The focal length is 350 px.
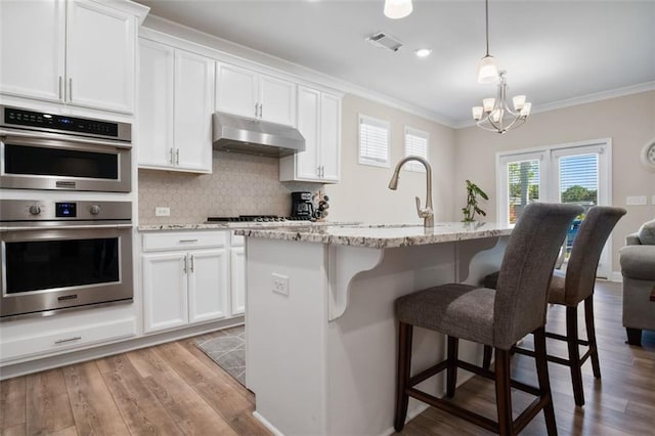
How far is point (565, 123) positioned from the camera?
17.9 ft

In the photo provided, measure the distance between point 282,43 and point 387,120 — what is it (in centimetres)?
230

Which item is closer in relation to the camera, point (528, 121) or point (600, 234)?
point (600, 234)

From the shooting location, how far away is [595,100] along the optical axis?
517cm

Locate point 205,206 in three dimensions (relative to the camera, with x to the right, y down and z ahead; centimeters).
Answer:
(-123, -12, 353)

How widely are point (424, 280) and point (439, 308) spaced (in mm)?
358

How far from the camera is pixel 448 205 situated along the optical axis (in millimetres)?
6738

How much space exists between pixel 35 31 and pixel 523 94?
5.59m

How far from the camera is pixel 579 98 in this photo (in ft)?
17.3

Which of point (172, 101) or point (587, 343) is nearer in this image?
point (587, 343)

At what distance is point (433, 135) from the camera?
6.29 m

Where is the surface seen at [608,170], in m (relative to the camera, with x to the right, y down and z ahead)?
(4.07, -0.69, 5.07)

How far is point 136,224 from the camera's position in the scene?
260 centimetres

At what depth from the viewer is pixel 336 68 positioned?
421cm

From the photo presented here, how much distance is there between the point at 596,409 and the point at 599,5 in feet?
10.3

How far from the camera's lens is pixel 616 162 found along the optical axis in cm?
500

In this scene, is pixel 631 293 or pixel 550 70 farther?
pixel 550 70

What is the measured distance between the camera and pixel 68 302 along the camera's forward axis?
233 cm

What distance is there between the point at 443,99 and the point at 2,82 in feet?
16.7

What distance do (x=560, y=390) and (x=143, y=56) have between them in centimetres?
373

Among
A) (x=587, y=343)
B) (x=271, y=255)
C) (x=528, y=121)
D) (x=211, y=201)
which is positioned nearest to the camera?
(x=271, y=255)

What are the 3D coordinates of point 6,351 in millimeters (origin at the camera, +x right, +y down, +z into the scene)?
(-1941, 808, 2119)

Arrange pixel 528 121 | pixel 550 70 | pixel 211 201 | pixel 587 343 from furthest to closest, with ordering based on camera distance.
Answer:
1. pixel 528 121
2. pixel 550 70
3. pixel 211 201
4. pixel 587 343
